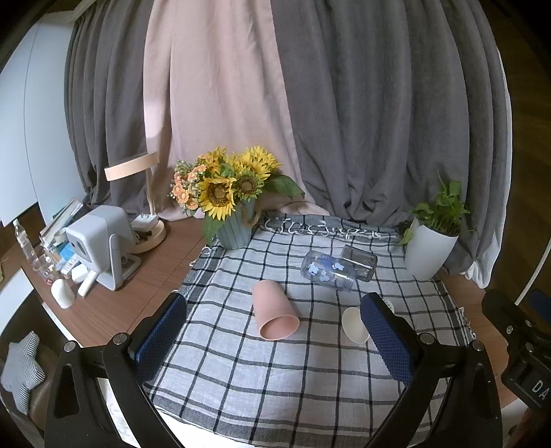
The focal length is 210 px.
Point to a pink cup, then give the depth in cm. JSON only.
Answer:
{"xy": [274, 314], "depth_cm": 32.7}

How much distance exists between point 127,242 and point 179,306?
1.617 ft

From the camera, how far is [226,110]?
1.752 ft

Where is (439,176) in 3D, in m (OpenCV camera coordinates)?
(0.445, -0.151, 0.423)

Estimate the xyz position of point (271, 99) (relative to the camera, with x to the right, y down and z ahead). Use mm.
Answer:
(-4, -379, 516)

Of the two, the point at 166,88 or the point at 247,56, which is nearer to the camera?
the point at 247,56

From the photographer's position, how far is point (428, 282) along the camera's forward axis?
453 millimetres

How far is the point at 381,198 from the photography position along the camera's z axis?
54.6cm

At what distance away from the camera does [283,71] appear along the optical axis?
0.49m

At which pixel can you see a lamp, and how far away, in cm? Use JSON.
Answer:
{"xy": [133, 166], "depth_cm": 44.5}

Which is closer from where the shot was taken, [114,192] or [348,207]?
[348,207]

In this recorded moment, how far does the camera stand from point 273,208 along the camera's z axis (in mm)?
696

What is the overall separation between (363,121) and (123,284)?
782mm

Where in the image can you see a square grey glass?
(358,262)

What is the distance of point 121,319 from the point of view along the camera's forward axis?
14.25 inches

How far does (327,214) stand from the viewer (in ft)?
2.24

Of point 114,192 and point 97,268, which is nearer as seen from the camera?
point 97,268

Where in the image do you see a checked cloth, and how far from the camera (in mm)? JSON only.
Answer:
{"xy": [276, 372], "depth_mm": 299}

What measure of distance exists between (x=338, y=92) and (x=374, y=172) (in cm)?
25.0

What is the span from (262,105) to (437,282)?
0.69 metres

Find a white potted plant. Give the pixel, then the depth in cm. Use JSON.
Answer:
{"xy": [429, 248], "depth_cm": 41.7}

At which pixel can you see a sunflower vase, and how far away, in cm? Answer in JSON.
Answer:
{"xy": [238, 227], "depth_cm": 55.0}

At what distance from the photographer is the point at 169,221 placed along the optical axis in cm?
74.7
